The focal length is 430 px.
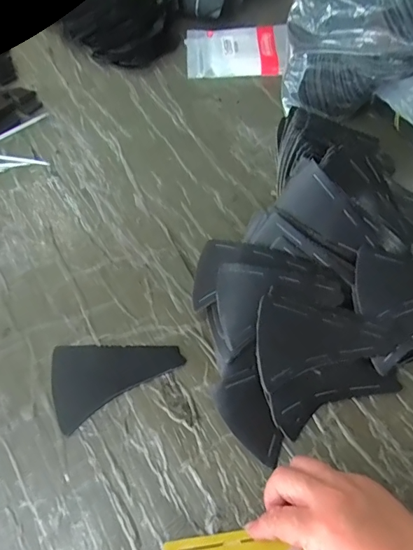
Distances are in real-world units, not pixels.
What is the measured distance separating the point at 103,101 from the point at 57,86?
0.076 meters

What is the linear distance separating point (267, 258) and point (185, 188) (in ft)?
0.578

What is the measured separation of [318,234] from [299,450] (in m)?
0.205

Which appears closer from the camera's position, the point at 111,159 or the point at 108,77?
the point at 111,159

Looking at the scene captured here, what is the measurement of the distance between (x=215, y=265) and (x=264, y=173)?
7.28 inches

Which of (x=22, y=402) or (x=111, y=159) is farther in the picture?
(x=111, y=159)

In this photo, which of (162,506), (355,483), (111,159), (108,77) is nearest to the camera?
(355,483)

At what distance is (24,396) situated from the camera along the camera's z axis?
1.313ft

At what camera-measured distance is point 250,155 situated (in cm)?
57.6

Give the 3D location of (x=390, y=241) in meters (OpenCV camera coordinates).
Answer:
(0.188, -0.035, 0.441)

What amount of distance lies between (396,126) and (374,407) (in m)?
0.393

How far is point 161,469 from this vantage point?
36.6 centimetres

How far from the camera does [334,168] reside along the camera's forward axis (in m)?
0.468

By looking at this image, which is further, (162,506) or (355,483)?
(162,506)

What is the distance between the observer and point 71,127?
0.602 m

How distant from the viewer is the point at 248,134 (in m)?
0.600

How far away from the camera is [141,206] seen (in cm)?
53.0

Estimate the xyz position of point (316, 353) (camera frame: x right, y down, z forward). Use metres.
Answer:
(0.100, 0.072, 0.395)

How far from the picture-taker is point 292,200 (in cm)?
43.9

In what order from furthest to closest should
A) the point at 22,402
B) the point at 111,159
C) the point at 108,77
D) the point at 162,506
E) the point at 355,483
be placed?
1. the point at 108,77
2. the point at 111,159
3. the point at 22,402
4. the point at 162,506
5. the point at 355,483

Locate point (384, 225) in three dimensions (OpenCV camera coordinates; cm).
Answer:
(18.4, -5.1, 44.6)

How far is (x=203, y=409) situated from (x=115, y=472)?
9.0 cm

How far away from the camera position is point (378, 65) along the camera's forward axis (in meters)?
0.547
